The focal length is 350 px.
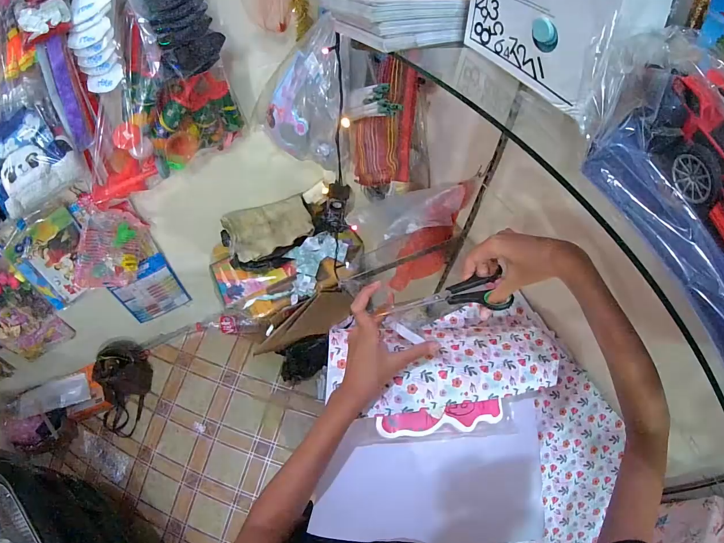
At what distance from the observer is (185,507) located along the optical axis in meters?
1.07

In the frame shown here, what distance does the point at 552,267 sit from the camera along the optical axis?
0.32 m

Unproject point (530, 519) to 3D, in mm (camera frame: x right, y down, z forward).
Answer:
(257, 364, 383)

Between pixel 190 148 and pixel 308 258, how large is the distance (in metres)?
0.51

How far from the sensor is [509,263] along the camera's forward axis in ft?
1.15

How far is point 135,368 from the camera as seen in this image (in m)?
1.32

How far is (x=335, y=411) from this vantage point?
383 millimetres

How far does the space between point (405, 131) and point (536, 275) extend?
0.33 metres

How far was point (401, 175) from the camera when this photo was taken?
1.822 feet

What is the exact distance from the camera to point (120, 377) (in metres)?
1.27

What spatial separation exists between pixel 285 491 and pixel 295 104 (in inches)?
26.47

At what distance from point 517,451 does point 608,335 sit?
0.795ft

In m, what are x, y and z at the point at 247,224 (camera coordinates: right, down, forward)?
(-0.378, -0.155, 1.113)

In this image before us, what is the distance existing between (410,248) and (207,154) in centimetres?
56.3

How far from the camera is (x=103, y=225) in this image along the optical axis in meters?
0.79

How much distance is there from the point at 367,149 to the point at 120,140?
1.637ft

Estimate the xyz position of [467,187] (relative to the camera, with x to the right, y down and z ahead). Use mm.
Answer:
(188, -149, 593)

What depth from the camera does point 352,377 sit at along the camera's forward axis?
0.40 m
